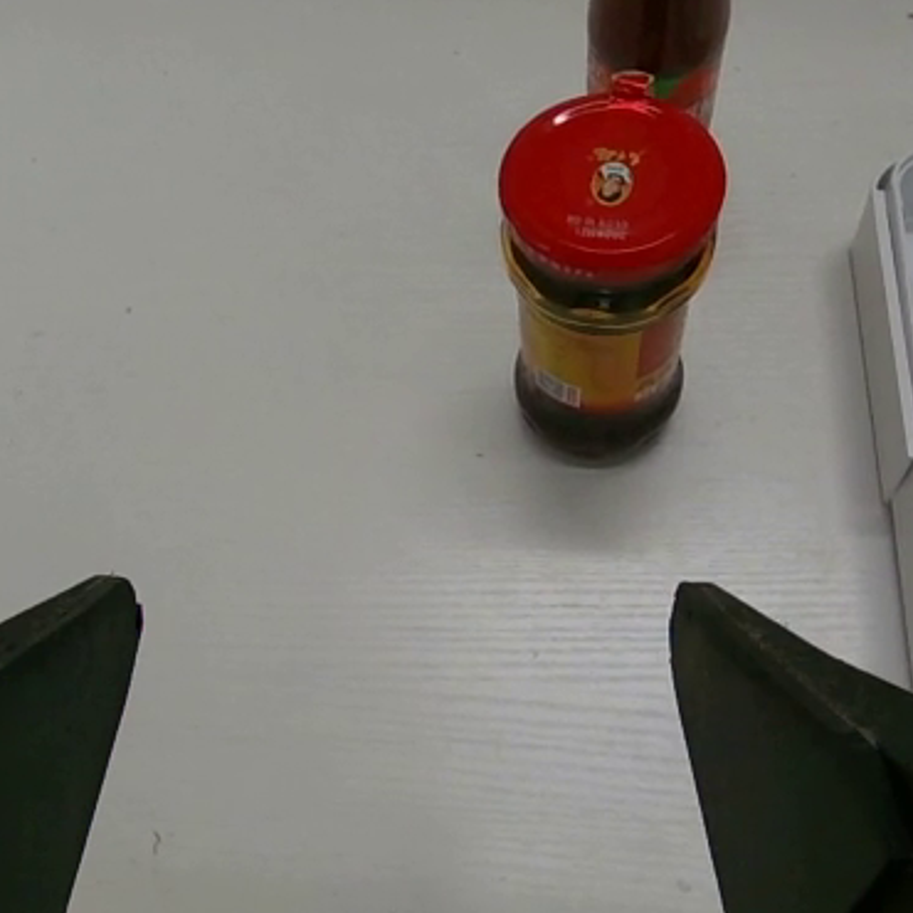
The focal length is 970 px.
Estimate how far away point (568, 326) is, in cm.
30.5
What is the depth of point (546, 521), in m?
0.384
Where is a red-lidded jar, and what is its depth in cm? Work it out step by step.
Pixel: (613, 176)
Edges: (505, 243), (698, 283)
Size in pixels = sqrt((698 - 505)^2 + (283 - 243)^2) = 197 px
Actual size: about 5.9 cm
Depth = focal length * actual size / size in pixels = 970 * 5.9 / 197 = 29.1 cm
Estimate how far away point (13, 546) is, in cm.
41.0
